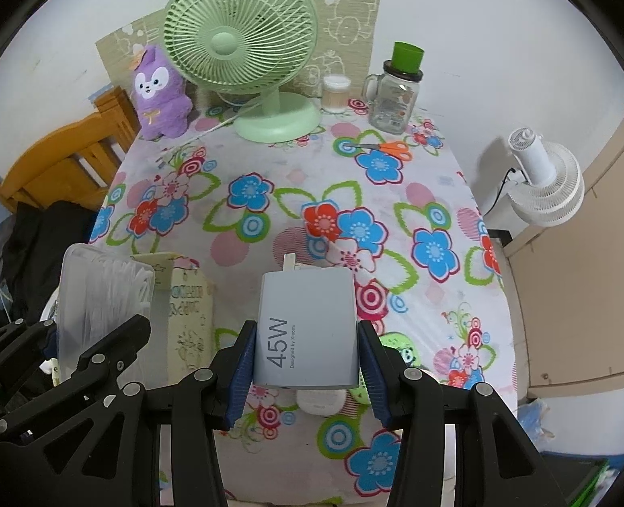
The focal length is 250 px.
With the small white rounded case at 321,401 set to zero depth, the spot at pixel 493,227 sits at 879 millimetres.
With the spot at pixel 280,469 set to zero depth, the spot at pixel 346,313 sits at -96 millimetres.
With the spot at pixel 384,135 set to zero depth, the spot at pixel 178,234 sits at -105 millimetres.
